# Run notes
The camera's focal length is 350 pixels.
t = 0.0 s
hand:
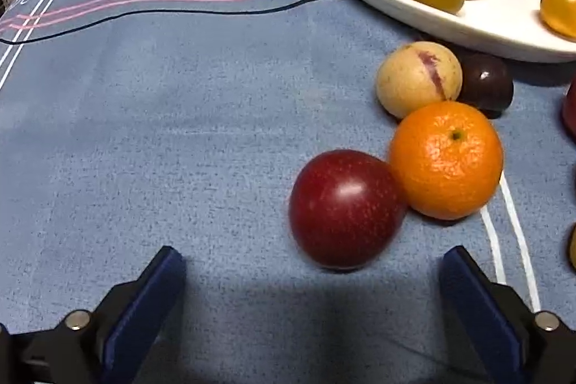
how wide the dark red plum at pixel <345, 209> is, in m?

0.035

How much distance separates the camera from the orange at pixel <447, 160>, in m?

0.110

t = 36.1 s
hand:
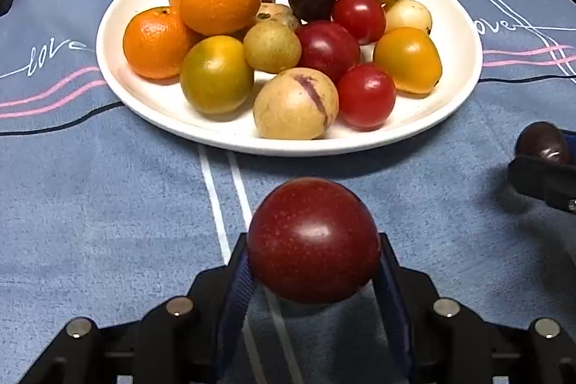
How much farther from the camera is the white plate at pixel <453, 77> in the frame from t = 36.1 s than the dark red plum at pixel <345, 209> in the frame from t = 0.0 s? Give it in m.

0.097

